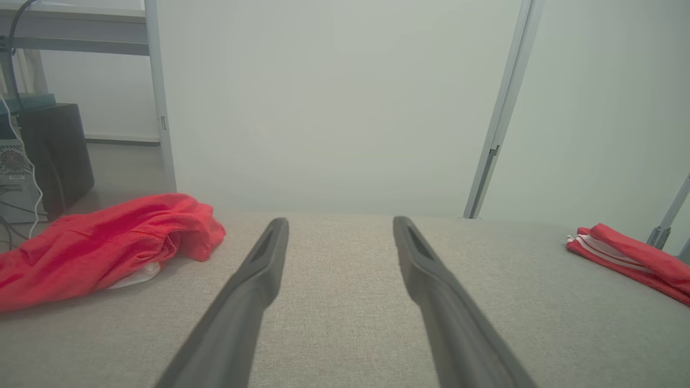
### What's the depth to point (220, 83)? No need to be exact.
Approximately 68 cm.

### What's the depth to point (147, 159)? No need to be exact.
Approximately 216 cm.

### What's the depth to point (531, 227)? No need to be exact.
Approximately 59 cm.

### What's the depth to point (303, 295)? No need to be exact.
Approximately 30 cm.

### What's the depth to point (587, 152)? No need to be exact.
Approximately 87 cm.

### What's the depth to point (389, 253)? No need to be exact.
Approximately 40 cm.

